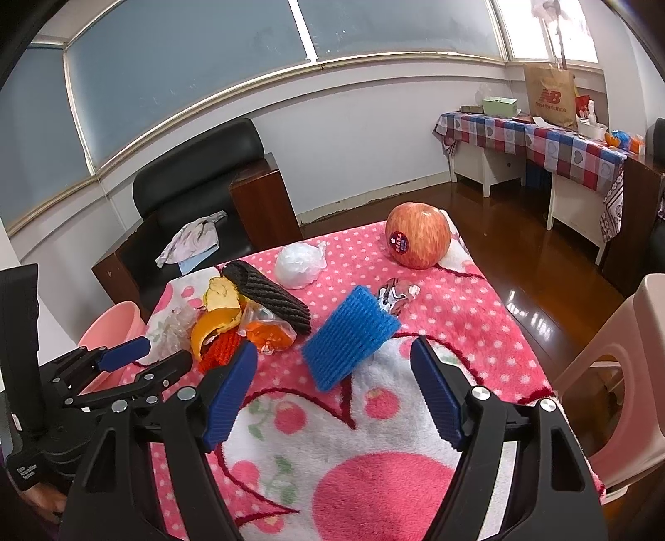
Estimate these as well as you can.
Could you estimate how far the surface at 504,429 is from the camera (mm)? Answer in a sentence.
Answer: From where the picture was taken, the surface at 504,429 is about 54 mm away.
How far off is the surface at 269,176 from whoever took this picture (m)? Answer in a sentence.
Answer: The surface at 269,176 is at a depth of 0.766 m.
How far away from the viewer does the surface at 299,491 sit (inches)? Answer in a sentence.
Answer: Along the camera's viewing axis, the surface at 299,491 is 5.5 in out.
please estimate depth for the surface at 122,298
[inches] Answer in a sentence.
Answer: Seen from the camera, the surface at 122,298 lies at a depth of 32.4 in.
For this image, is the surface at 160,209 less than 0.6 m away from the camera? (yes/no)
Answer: No
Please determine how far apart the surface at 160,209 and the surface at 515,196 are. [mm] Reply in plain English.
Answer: Straight-line distance, the surface at 160,209 to the surface at 515,196: 2205 mm.
